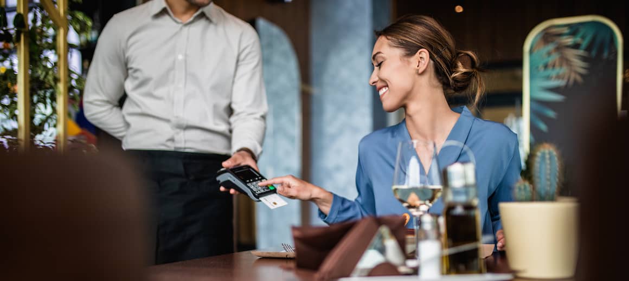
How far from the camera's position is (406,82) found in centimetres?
173

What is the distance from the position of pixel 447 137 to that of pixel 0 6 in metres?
1.51

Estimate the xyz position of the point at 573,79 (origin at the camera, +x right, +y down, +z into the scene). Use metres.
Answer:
(2.09, -0.49, 4.90)

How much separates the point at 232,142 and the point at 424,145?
1157 mm

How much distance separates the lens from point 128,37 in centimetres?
214

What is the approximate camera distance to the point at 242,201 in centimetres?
508

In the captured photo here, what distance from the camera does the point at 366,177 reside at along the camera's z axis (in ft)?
5.61

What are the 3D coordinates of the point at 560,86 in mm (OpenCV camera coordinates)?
(2010, -442, 4957)

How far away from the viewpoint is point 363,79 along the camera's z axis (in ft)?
19.8

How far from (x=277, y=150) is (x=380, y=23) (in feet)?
5.14

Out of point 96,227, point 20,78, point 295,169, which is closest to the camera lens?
point 96,227

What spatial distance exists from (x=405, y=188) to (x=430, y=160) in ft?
0.20

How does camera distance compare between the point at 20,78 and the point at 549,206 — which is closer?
the point at 549,206

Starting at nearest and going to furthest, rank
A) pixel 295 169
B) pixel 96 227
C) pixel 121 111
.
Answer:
pixel 96 227
pixel 121 111
pixel 295 169

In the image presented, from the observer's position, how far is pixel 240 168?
1.54m

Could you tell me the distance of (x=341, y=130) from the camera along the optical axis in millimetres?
6199

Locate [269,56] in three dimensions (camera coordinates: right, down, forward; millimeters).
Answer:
(-391, -739, 5312)

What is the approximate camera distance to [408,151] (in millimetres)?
1042

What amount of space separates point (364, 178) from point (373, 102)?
419 cm

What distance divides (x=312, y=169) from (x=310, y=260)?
211 inches

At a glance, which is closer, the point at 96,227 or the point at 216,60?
the point at 96,227

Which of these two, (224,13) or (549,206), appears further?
(224,13)

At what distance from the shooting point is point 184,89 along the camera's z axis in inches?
83.1
